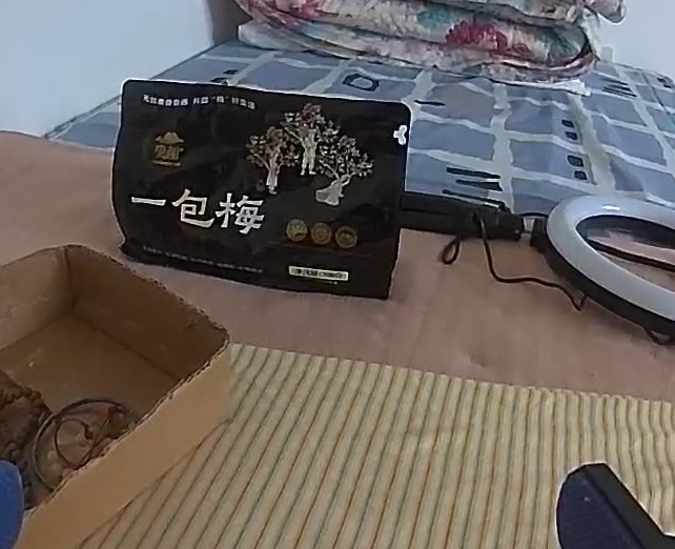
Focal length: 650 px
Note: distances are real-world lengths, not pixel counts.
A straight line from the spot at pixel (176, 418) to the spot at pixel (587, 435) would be 25.9cm long.
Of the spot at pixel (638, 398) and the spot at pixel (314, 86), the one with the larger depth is the spot at pixel (314, 86).
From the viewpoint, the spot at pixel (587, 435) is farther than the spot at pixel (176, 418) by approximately 6.7cm.
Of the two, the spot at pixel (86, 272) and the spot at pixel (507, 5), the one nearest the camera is the spot at pixel (86, 272).
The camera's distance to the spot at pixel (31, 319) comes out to 42.1cm.
